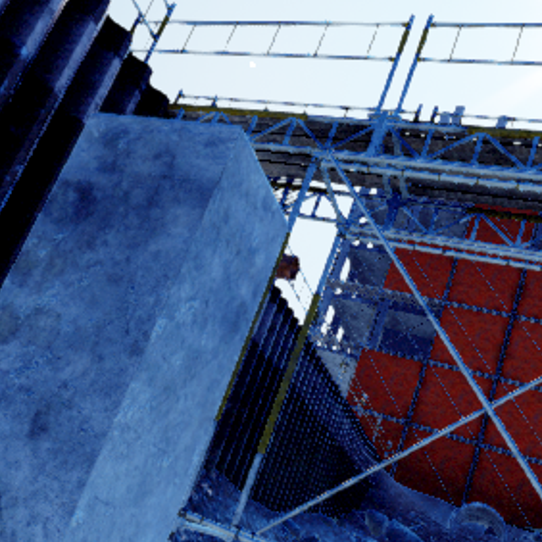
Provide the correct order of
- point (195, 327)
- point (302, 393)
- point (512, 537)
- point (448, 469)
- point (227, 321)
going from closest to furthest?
point (195, 327)
point (227, 321)
point (302, 393)
point (512, 537)
point (448, 469)

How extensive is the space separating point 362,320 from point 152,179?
44.6 meters

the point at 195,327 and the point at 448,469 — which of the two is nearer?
the point at 195,327

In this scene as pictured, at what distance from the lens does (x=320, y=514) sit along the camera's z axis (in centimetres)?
1850

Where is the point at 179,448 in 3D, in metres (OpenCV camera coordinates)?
(-0.31, 0.60, 1.98)

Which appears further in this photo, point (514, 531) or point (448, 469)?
point (448, 469)

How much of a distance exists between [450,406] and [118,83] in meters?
32.8

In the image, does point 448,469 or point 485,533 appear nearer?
point 485,533

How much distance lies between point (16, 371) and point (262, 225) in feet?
3.23

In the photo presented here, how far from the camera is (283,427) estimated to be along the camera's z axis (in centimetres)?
1417

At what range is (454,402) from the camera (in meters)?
35.9

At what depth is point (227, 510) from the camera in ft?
35.8

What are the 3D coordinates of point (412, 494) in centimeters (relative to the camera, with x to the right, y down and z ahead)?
(672, 1088, 2940)

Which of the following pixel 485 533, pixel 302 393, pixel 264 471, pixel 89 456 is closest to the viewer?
pixel 89 456

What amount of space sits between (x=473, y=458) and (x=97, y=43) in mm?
35047

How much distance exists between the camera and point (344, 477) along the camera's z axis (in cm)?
2138

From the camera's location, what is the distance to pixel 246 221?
2.13 meters

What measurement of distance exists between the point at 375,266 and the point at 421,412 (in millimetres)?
13434

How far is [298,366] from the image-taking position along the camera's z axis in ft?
47.0

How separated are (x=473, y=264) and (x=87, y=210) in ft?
131

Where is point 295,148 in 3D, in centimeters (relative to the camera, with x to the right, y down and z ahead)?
(23, -131, 691)

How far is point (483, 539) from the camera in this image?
25.6m

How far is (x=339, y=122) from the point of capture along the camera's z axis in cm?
694
